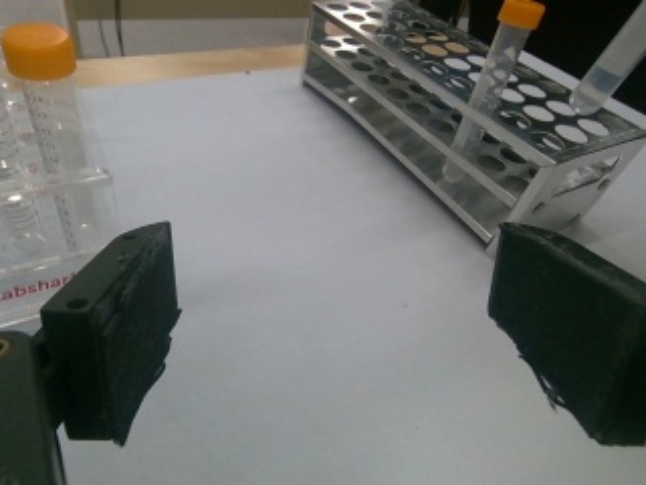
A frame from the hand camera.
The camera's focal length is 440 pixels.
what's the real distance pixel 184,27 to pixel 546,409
1.754 m
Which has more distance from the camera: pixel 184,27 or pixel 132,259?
pixel 184,27
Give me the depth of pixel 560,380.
0.083 m
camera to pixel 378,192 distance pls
0.314 m
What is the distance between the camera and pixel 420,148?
0.327 m
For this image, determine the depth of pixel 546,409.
0.214 m
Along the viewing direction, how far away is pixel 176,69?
0.433 m
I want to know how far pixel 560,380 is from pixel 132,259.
0.081 m
